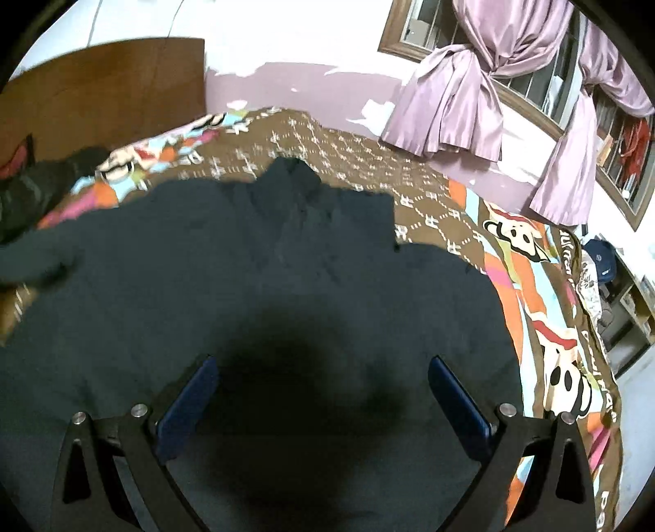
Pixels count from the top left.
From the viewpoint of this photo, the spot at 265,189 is 32.8 centimetres away.
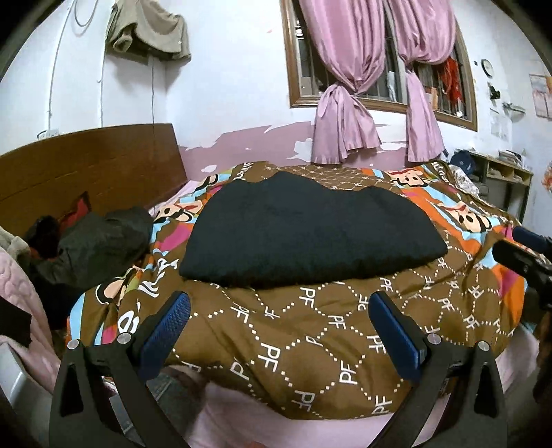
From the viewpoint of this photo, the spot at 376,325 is 9.4 centimetres away.
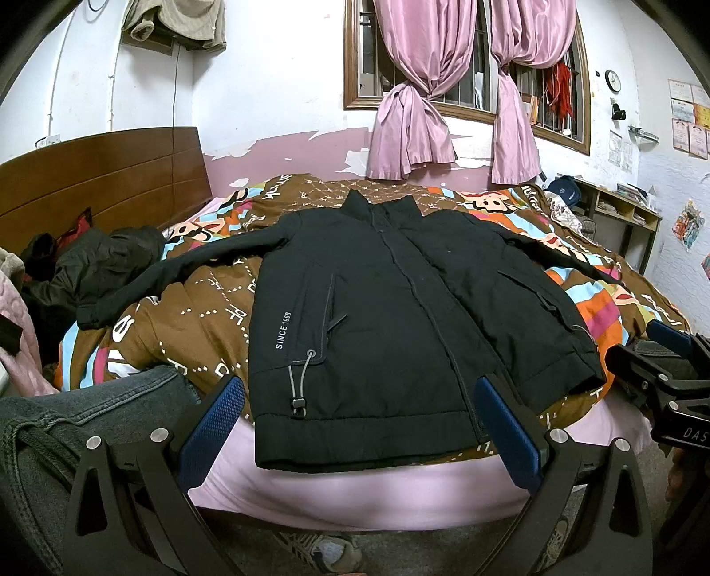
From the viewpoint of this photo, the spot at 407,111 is 116.1 centimetres away.
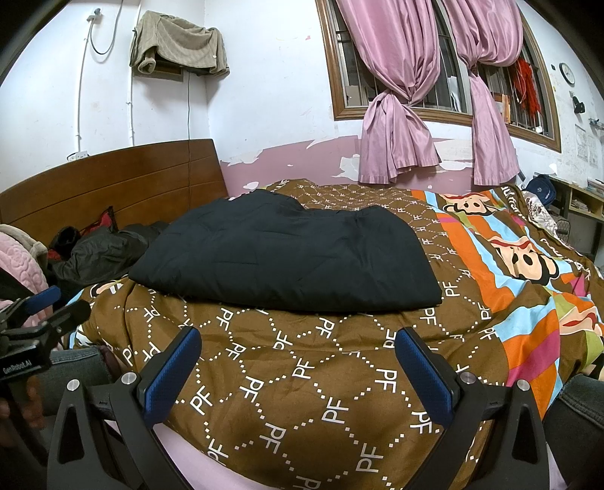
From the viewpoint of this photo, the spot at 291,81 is 115.0 centimetres away.
